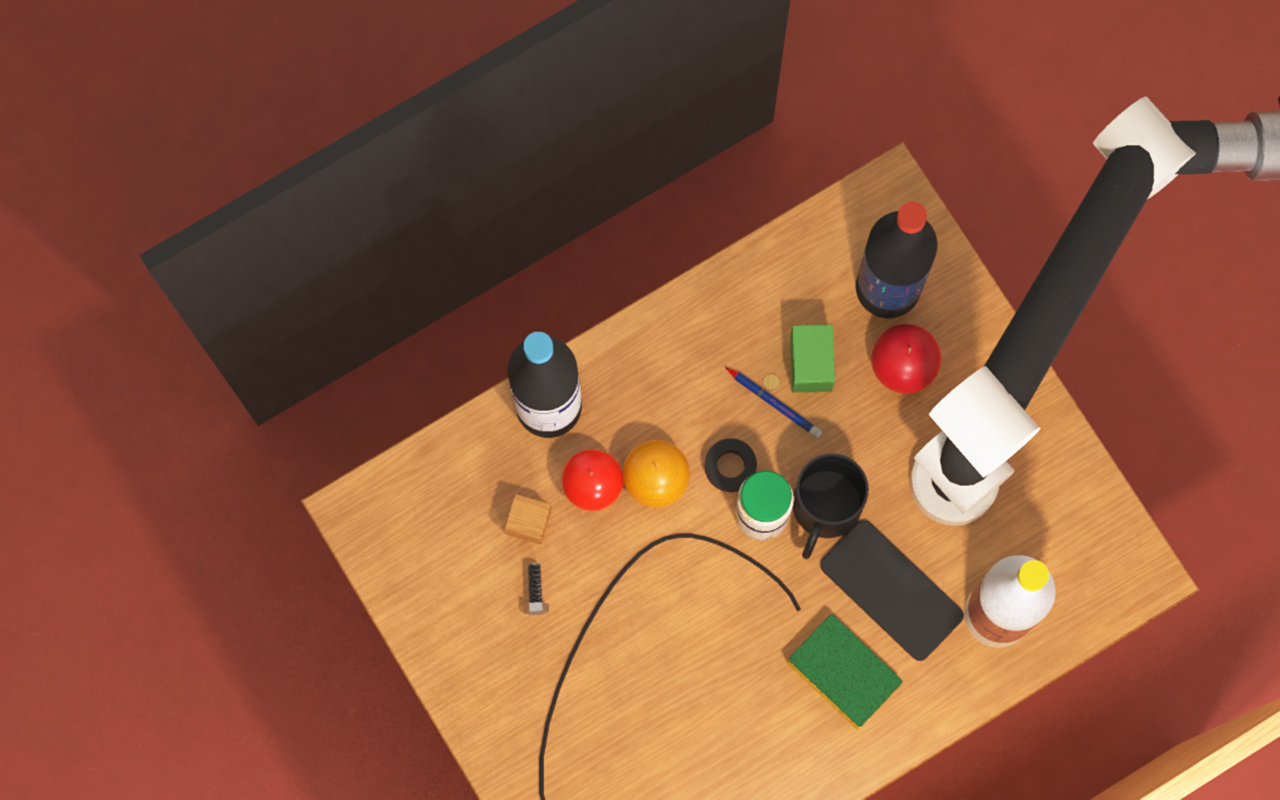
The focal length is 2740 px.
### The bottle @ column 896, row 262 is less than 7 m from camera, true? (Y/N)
Y

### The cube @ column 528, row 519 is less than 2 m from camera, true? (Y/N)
N

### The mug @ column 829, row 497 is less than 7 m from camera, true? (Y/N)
Y

